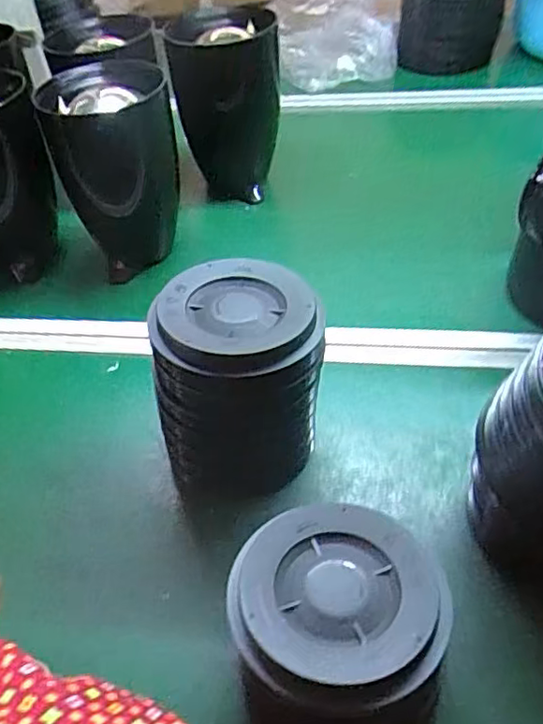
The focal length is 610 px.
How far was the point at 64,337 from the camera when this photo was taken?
2.027 feet

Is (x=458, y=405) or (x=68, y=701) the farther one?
(x=458, y=405)

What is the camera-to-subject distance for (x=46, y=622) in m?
0.412

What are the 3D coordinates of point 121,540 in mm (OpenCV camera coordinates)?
(-115, 136, 451)

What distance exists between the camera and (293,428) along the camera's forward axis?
45.0 centimetres

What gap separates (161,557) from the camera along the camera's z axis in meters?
0.442

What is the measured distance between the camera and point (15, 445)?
52.6cm

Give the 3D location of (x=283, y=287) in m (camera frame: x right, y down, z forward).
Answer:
(0.008, -0.053, 0.440)

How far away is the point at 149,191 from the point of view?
675 millimetres

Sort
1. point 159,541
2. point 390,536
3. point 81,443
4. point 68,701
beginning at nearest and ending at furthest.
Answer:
point 68,701, point 390,536, point 159,541, point 81,443

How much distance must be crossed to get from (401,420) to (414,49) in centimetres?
75.6

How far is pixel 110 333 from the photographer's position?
0.616m

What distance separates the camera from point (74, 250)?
2.417 ft

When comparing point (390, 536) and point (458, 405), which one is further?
point (458, 405)

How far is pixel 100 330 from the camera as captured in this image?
2.027 ft

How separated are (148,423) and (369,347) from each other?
0.219 m

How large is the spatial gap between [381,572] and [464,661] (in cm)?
10.9

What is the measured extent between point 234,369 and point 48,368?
0.959ft

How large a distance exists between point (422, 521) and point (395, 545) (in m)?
0.110

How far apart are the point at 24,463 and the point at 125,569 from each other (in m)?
0.145

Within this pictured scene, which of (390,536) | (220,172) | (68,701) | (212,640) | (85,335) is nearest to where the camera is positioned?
(68,701)

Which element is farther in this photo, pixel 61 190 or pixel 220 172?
pixel 220 172

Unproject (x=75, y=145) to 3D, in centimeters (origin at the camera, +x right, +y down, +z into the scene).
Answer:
(-20.2, -22.2, 62.6)
